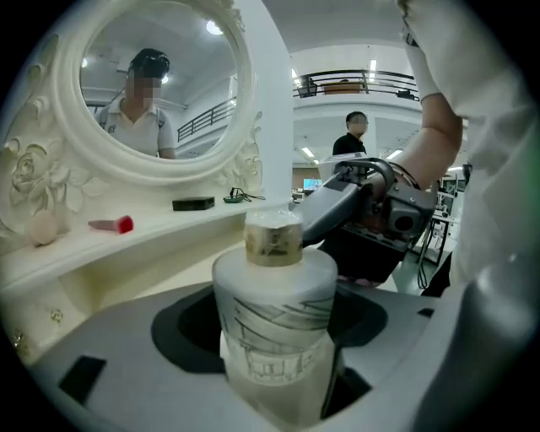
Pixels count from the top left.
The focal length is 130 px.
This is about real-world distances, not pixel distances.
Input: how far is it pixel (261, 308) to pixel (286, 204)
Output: 354 mm.
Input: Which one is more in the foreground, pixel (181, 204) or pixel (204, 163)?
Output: Pixel (181, 204).
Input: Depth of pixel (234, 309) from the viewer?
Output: 66 mm.
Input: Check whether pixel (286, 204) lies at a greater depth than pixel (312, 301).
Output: Yes.
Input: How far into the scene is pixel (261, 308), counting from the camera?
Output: 60 mm.
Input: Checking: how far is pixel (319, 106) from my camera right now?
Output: 2012 mm.
